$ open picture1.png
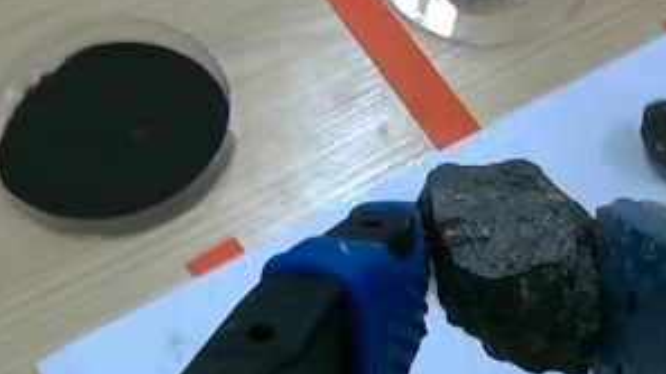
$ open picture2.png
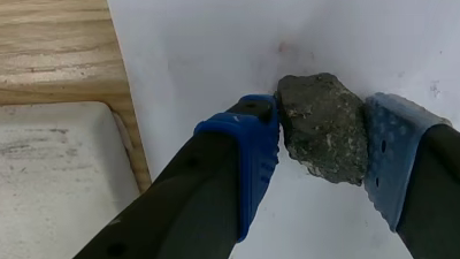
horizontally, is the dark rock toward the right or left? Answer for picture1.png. Right
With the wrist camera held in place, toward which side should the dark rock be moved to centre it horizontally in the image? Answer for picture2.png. Left
